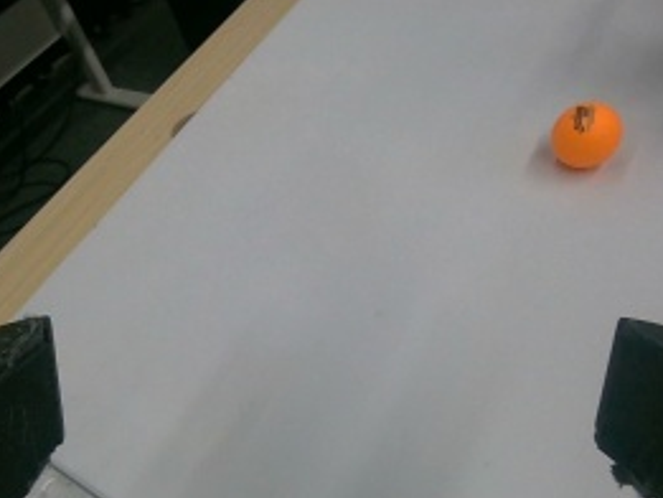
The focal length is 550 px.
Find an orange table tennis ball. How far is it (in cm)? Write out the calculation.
Position in the image: (588, 130)
Opposite edges: (564, 113), (609, 158)
Span in pixels = √((609 - 564)² + (158 - 113)²) = 64 px
Real span ≈ 3.9 cm
Distance = focal length × real span / span in pixels = 550 × 3.9 / 64 = 33.5 cm
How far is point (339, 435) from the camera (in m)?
0.300
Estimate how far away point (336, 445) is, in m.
0.298
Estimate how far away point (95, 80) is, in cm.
188.2
